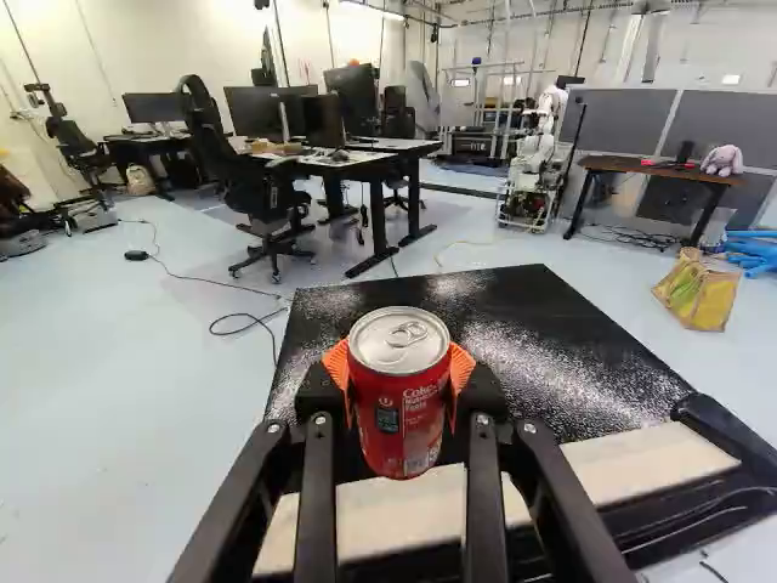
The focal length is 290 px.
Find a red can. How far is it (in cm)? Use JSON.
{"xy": [395, 328], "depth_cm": 16.5}
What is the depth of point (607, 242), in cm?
264.2
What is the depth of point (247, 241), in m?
2.77
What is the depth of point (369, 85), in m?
1.92
